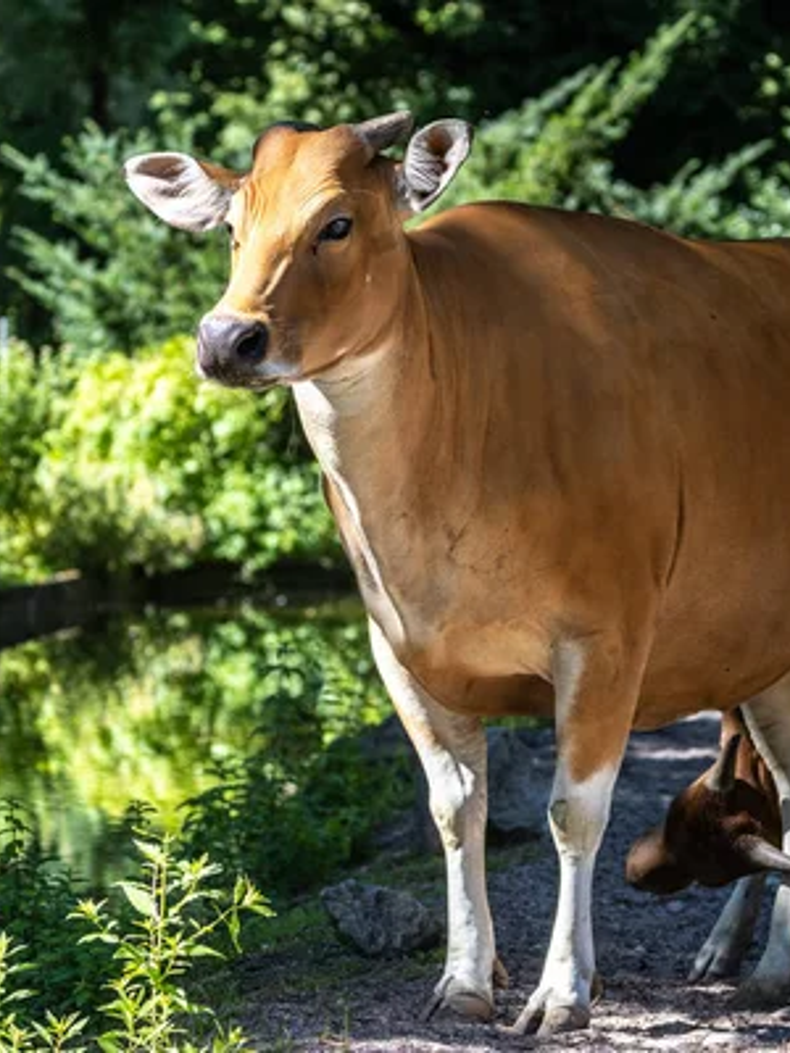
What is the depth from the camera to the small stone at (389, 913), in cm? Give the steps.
Edges: (320, 907), (443, 931)
Physical size parallel to the image plane ≈ 34.0 cm
Apparent size = √((443 − 320)² + (931 − 907)²) = 125 px
Focal length ≈ 5270 px
Depth = focal length × physical size ÷ apparent size = 5270 × 34.0 ÷ 125 = 1433.4 cm
